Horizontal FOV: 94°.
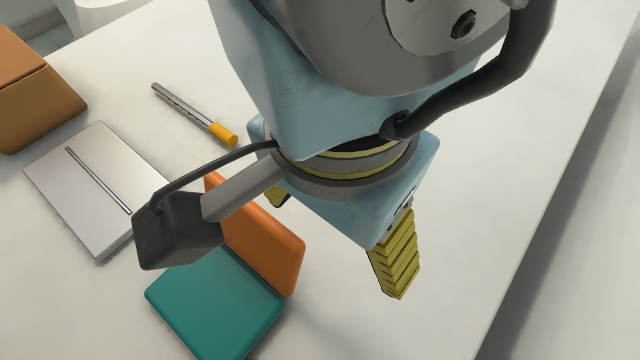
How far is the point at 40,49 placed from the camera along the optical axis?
6.746 feet

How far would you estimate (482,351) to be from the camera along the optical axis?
1.456 ft

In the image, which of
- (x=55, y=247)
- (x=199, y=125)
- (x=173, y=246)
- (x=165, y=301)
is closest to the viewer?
(x=173, y=246)

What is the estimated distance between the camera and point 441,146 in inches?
18.06

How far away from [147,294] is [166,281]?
0.076ft

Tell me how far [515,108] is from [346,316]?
43.2 centimetres

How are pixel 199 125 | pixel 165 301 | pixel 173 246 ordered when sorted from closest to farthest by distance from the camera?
pixel 173 246 → pixel 165 301 → pixel 199 125

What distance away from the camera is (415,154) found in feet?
0.426

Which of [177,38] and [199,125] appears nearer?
[199,125]

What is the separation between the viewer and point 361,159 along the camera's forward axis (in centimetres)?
10.5

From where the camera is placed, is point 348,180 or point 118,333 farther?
point 118,333

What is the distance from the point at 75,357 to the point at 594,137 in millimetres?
885

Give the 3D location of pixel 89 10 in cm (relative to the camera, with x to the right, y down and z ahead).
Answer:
(-92.6, -68.1, 119.4)

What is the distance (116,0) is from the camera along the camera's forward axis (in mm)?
1202

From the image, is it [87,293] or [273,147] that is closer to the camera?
[273,147]

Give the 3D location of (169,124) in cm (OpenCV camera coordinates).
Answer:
(-25.2, -9.3, 49.9)

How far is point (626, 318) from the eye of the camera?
242mm

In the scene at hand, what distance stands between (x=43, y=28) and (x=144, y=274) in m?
2.780

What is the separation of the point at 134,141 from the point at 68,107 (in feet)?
0.438

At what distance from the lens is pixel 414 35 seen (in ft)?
0.171

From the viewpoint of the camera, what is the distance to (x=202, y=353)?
1.009 feet

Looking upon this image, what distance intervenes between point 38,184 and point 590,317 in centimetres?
68.9

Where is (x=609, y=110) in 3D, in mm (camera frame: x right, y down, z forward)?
(582, -140, 598)
